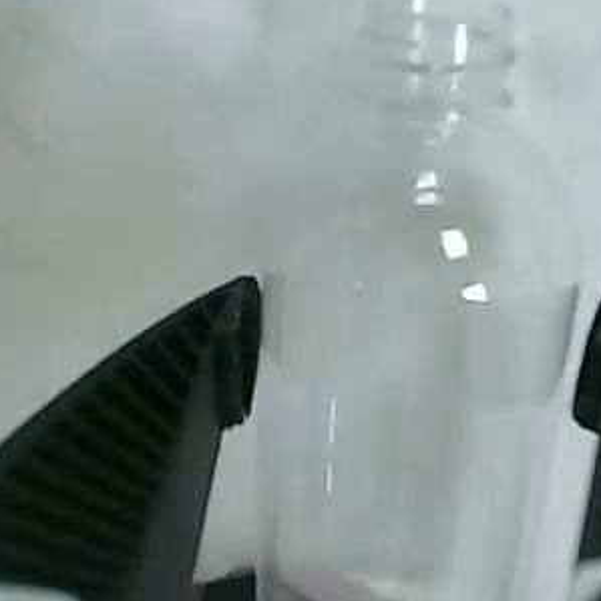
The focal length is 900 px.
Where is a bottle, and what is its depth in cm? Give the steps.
Position in the image: (429, 268)
Edge pixels: (277, 333), (557, 379)
Apparent size = √((557 - 277)² + (379 - 333)²) = 284 px
Physical size ≈ 4.8 cm
Distance = focal length · physical size / apparent size = 900 · 4.8 / 284 = 15.2 cm
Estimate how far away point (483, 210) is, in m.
0.15
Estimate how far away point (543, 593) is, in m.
0.17
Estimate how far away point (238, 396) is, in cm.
12.9
